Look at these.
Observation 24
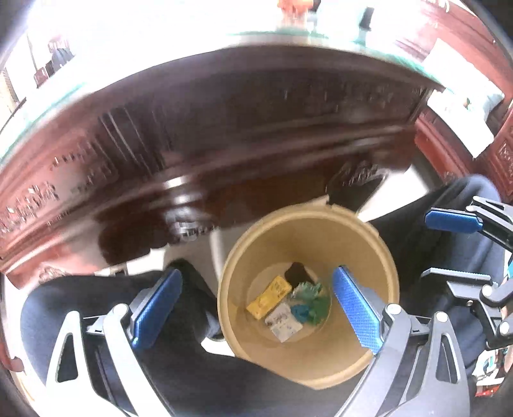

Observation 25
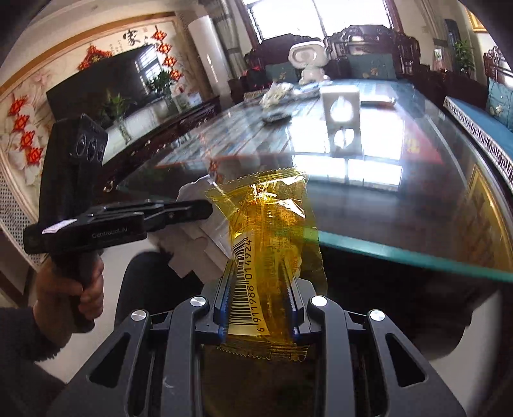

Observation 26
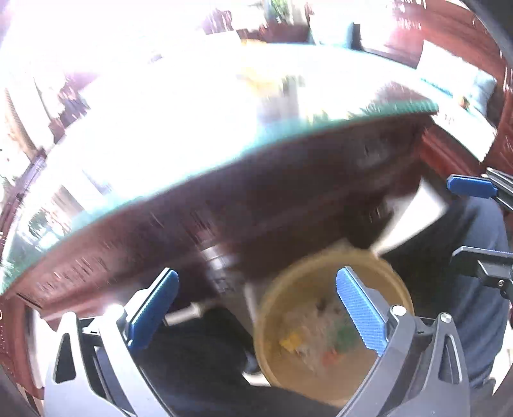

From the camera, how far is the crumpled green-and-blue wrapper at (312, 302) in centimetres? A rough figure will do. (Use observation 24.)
45
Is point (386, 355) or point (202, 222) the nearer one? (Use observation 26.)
point (386, 355)
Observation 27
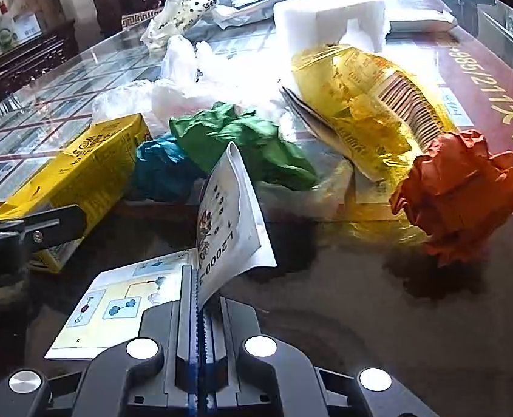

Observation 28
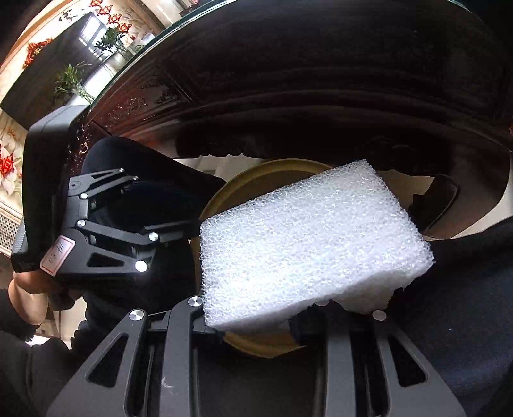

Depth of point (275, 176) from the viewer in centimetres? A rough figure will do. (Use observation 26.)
21
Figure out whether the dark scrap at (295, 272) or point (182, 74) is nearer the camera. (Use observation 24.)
point (182, 74)
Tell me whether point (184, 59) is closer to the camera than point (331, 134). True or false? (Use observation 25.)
False.
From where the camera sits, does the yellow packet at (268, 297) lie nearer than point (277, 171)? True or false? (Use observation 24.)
False.
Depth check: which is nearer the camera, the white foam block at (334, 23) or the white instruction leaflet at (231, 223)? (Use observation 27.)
white instruction leaflet
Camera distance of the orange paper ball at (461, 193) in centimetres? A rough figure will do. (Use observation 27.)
14
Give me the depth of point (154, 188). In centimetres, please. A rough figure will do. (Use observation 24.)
19
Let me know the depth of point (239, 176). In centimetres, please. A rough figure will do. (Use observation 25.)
32
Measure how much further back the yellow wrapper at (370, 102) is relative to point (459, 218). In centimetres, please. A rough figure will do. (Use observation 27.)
5
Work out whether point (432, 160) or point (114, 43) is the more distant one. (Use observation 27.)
point (114, 43)
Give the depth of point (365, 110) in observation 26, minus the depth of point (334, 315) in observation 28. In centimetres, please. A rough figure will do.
11
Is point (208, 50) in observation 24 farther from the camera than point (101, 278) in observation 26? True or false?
False.
